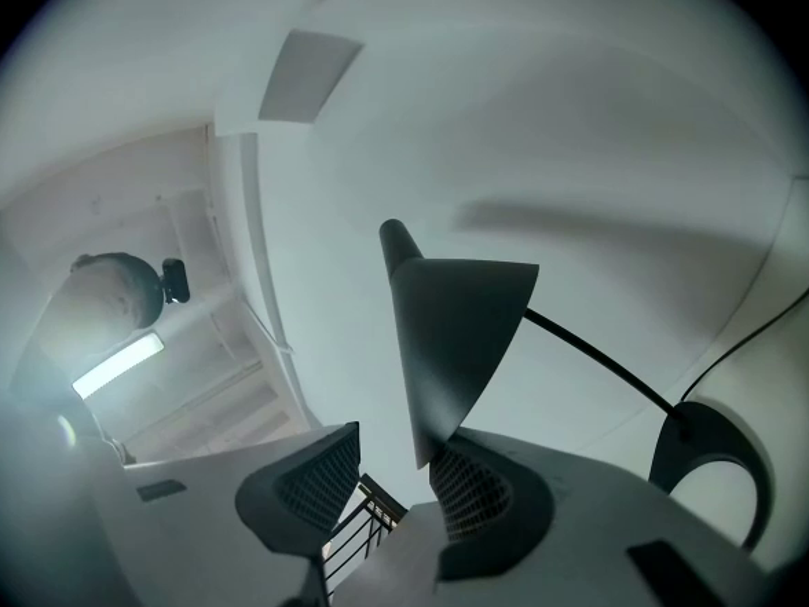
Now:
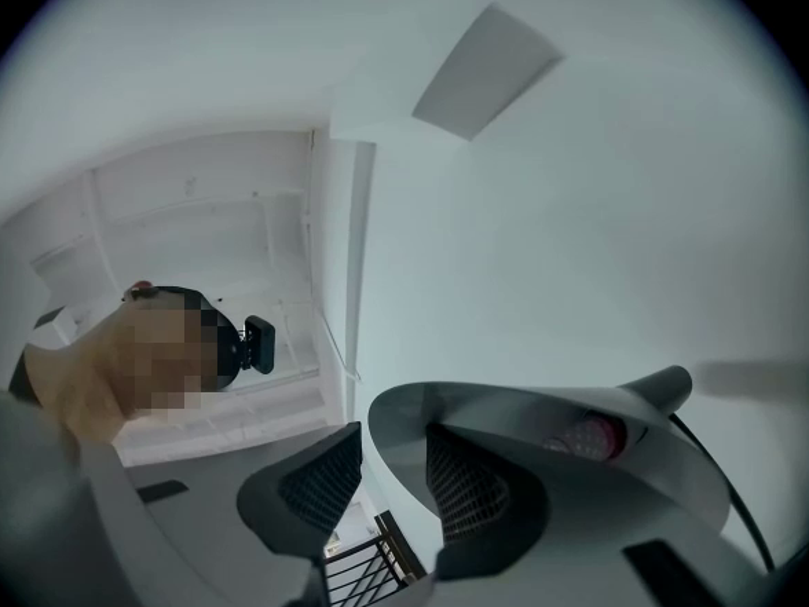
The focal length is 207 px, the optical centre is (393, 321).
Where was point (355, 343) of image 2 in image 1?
[278, 317]
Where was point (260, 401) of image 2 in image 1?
[214, 410]
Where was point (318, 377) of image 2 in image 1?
[262, 369]
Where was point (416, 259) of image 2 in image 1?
[297, 224]
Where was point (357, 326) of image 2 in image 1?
[275, 300]
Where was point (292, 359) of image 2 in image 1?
[231, 358]
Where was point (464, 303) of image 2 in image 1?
[330, 247]
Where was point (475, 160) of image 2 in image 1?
[316, 138]
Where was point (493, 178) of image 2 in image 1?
[327, 149]
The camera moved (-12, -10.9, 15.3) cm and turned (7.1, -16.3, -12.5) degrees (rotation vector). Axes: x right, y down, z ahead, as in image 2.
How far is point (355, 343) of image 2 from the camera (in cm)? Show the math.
In image 1: (278, 317)
Lens distortion: too large to triangulate
Estimated depth ≈ 115.8 cm
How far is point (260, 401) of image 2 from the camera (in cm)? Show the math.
In image 1: (214, 410)
Lens distortion: too large to triangulate
Estimated depth ≈ 275.8 cm
